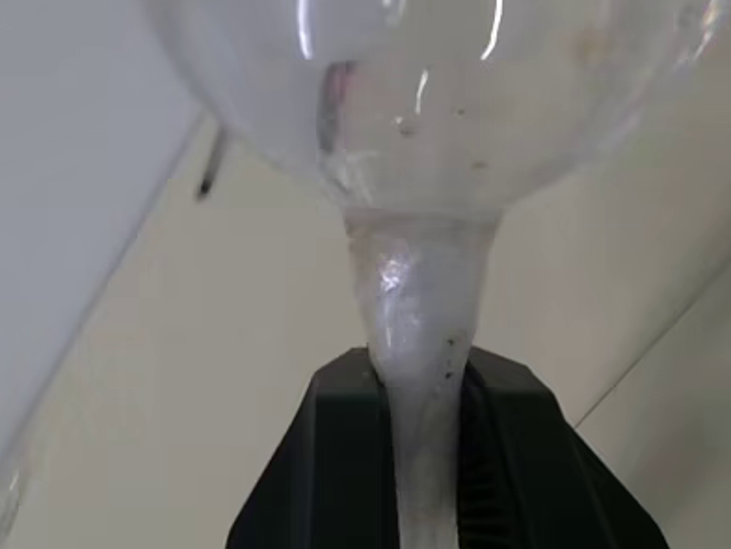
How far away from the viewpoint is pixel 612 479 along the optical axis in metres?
0.069

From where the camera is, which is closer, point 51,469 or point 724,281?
point 724,281

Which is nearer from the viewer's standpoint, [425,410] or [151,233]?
[425,410]

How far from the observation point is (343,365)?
0.083m

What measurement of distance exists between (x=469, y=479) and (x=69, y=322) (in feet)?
1.641

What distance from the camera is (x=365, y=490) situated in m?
0.064

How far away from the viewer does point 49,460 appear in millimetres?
453

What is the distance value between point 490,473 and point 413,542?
0.021 metres

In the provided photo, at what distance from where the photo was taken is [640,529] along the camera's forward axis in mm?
66

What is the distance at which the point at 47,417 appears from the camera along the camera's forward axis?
0.494 m

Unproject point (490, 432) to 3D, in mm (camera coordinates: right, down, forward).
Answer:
(12, 16, 74)

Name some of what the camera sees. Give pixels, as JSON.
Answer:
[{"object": "wine glass", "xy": [441, 19]}]

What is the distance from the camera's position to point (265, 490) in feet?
0.222

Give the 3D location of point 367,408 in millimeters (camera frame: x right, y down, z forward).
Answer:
(0, 13, 74)

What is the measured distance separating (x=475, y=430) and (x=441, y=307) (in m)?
0.013

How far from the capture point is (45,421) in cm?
49.4

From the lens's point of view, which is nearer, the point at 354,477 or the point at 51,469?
the point at 354,477

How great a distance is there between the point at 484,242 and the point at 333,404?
0.083 ft
